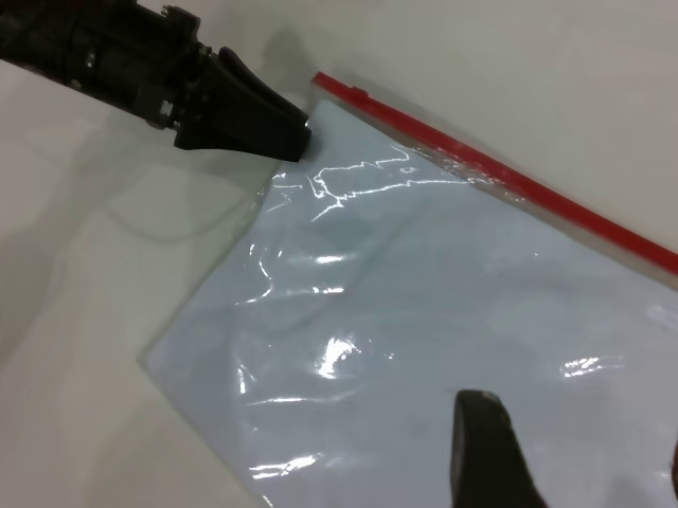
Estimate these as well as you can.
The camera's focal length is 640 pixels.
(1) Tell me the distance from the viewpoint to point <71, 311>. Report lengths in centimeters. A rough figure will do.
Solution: Depth: 44 centimeters.
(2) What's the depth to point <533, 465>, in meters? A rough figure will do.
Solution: About 0.28 meters.
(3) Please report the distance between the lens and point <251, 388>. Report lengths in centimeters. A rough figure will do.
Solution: It's about 36 centimeters away.
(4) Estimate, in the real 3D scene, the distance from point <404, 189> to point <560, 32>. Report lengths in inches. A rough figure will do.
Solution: Around 5 inches, point to point.
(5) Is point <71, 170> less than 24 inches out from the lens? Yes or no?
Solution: Yes
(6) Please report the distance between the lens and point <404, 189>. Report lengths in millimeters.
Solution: Somewhere near 354 millimeters.
